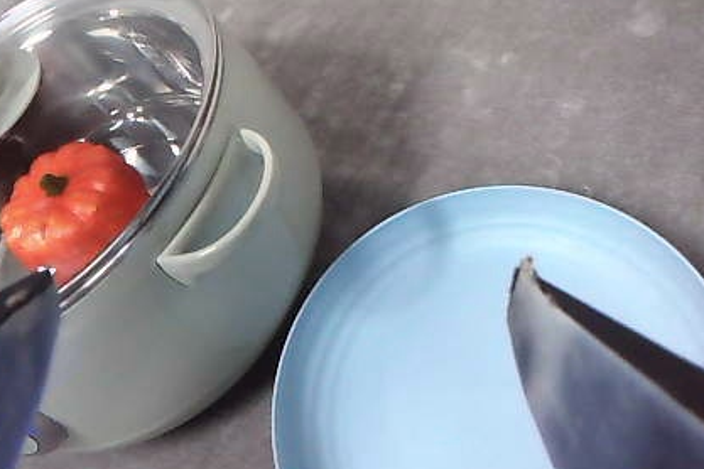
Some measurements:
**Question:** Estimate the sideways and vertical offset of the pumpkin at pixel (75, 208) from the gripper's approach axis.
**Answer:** 10.8 centimeters left, 10.3 centimeters down

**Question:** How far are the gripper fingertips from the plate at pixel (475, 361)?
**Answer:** approx. 25.1 centimeters

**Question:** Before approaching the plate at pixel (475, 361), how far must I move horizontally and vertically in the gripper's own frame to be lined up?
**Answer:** 8.9 centimeters right, 15.2 centimeters down

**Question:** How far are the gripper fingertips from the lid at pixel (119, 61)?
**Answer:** approx. 36.0 centimeters

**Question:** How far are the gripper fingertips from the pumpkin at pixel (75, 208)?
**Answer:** approx. 28.3 centimeters

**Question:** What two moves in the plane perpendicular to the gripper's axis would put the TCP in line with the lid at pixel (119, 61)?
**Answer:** 10.2 centimeters left, 5.2 centimeters down

